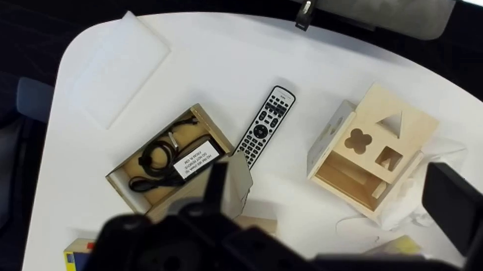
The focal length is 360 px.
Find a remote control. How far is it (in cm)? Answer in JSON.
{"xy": [273, 112], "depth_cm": 72.8}
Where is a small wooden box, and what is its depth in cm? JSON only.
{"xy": [365, 155], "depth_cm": 62.1}
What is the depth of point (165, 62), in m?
0.758
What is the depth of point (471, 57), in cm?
139.2
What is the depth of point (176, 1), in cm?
152.7
